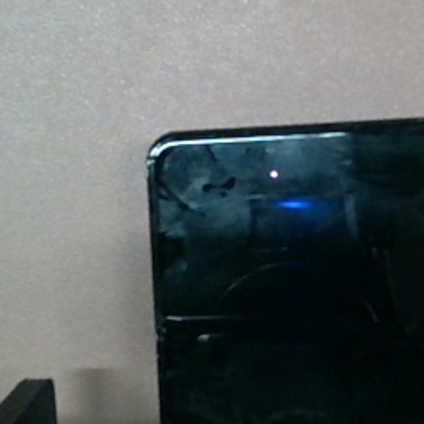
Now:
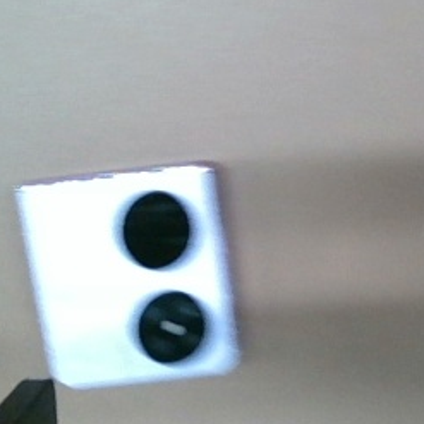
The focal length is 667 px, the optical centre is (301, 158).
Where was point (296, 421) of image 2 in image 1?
out of view
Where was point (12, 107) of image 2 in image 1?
[94, 206]
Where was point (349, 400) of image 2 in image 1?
out of view
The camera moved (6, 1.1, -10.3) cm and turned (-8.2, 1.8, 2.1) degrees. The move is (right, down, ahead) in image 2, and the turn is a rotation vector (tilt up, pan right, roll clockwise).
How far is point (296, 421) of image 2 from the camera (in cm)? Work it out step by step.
Match in image 1: out of view, so can't triangulate
Depth by eye: about 28.6 cm
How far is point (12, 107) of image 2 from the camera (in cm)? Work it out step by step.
Match in image 1: (94, 206)
Lens distortion: small
Without the rotation = (94, 206) rotated by (8.2, -1.8, -2.1) degrees = (71, 118)
Parallax in x = 71 - 12 = 59 px
Pixels from centre = 71 - 301 = -230 px
Depth = (focal length * move right - pixels from centre * move ahead) / parallax = (667 * 6 - (-230) * (-10.3)) / 59 = (4002 - 2369) / 59 = 1633 / 59 = 27.7 cm
